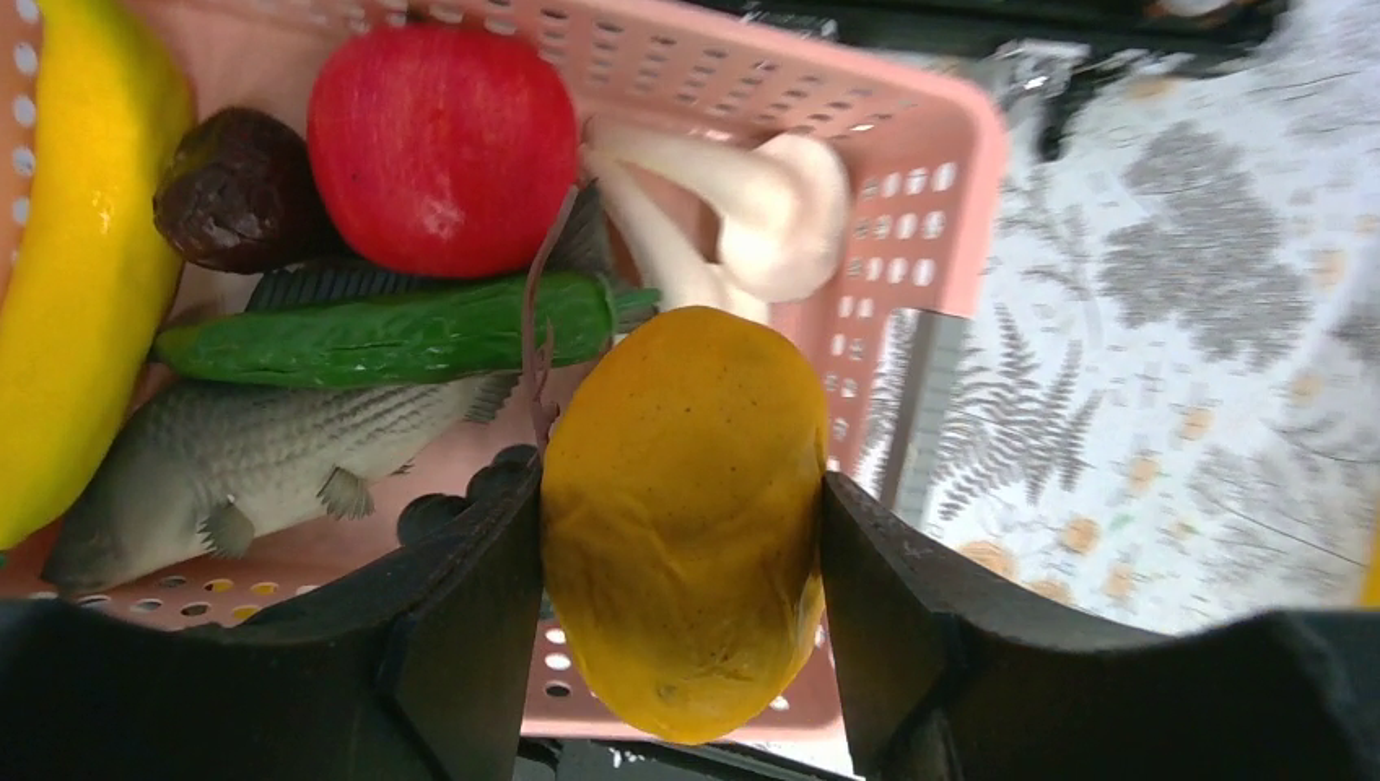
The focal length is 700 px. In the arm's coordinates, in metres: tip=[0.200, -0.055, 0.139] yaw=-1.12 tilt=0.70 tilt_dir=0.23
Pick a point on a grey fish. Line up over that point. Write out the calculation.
Grey fish: at (241, 459)
Spot straight below the gripper: (683, 486)
Error right in the image: about -0.125 m
Error up in the image: about -0.015 m, ignoring height (the point only appears above the landing spot because of the viewpoint)
Image right, in the arm's axes = (cos(yaw), sin(yaw)) = (cos(-1.12), sin(-1.12)) = (0.436, -0.900)
Image up, in the arm's axes = (-sin(yaw), cos(yaw)) = (0.900, 0.436)
Move = error right * image right + error up * image up = -0.125 * (0.436, -0.900) + (-0.015) * (0.900, 0.436) = (-0.068, 0.106) m
New position = tip + move = (0.200, -0.055) + (-0.068, 0.106) = (0.132, 0.051) m
Distance to move = sqrt((-0.068)^2 + 0.106^2) = 0.126 m
Already lined up (within 0.02 m)? 0.126 >= 0.02, so no
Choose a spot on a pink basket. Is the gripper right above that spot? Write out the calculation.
Pink basket: at (692, 72)
Spot straight below the gripper: (683, 486)
Error right in the image: about 0.017 m
Error up in the image: about 0.103 m
Image right, in the arm's axes = (cos(yaw), sin(yaw)) = (cos(-1.12), sin(-1.12)) = (0.436, -0.900)
Image up, in the arm's axes = (-sin(yaw), cos(yaw)) = (0.900, 0.436)
Move = error right * image right + error up * image up = 0.017 * (0.436, -0.900) + 0.103 * (0.900, 0.436) = (0.100, 0.030) m
New position = tip + move = (0.200, -0.055) + (0.100, 0.030) = (0.300, -0.025) m
Distance to move = sqrt(0.100^2 + 0.030^2) = 0.104 m
Lined up (within 0.02 m)? 0.104 >= 0.02, so no
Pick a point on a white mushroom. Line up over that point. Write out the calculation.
White mushroom: at (773, 187)
Spot straight below the gripper: (683, 486)
Error right in the image: about 0.053 m
Error up in the image: about 0.073 m
Image right, in the arm's axes = (cos(yaw), sin(yaw)) = (cos(-1.12), sin(-1.12)) = (0.436, -0.900)
Image up, in the arm's axes = (-sin(yaw), cos(yaw)) = (0.900, 0.436)
Move = error right * image right + error up * image up = 0.053 * (0.436, -0.900) + 0.073 * (0.900, 0.436) = (0.089, -0.016) m
New position = tip + move = (0.200, -0.055) + (0.089, -0.016) = (0.289, -0.071) m
Distance to move = sqrt(0.089^2 + (-0.016)^2) = 0.090 m
Already lined up (within 0.02 m)? 0.090 >= 0.02, so no
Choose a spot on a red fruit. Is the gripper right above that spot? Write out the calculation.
Red fruit: at (443, 137)
Spot straight below the gripper: (683, 486)
Error right in the image: about -0.054 m
Error up in the image: about 0.079 m
Image right, in the arm's axes = (cos(yaw), sin(yaw)) = (cos(-1.12), sin(-1.12)) = (0.436, -0.900)
Image up, in the arm's axes = (-sin(yaw), cos(yaw)) = (0.900, 0.436)
Move = error right * image right + error up * image up = -0.054 * (0.436, -0.900) + 0.079 * (0.900, 0.436) = (0.048, 0.083) m
New position = tip + move = (0.200, -0.055) + (0.048, 0.083) = (0.248, 0.028) m
Distance to move = sqrt(0.048^2 + 0.083^2) = 0.096 m
Lined up (within 0.02 m)? 0.096 >= 0.02, so no
